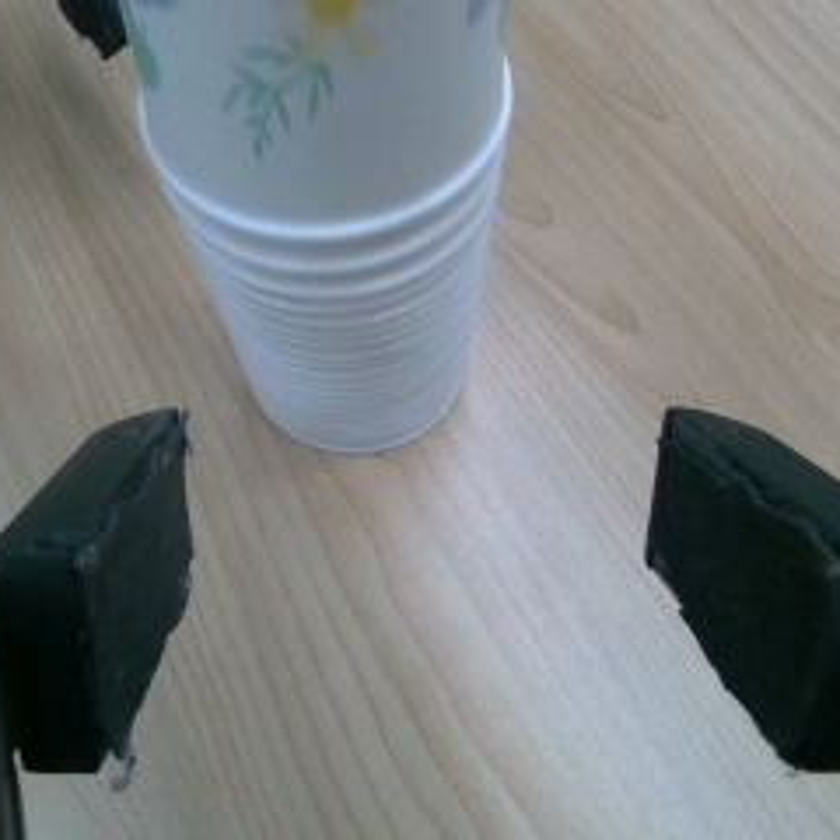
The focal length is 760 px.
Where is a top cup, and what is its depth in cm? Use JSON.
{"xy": [320, 99], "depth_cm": 11.4}
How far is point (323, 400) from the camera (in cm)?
20.9
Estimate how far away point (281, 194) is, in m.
0.13
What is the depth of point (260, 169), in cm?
12.8
